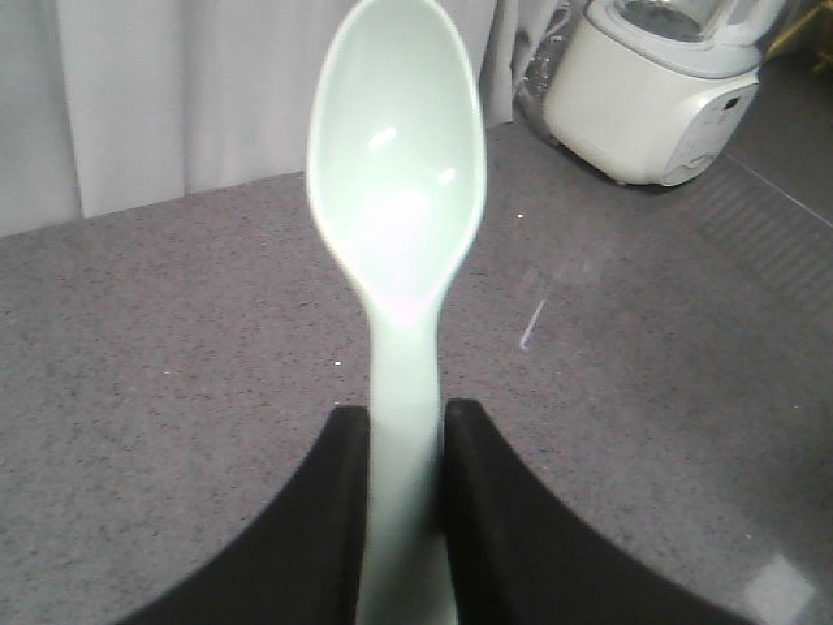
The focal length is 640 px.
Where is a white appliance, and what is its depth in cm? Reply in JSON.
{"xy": [651, 91], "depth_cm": 73.1}
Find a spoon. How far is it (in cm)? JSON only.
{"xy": [397, 171], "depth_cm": 14.8}
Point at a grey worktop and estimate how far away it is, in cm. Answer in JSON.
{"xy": [158, 339], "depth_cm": 51.9}
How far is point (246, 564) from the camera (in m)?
0.069
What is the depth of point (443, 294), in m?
0.129
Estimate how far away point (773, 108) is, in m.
1.107
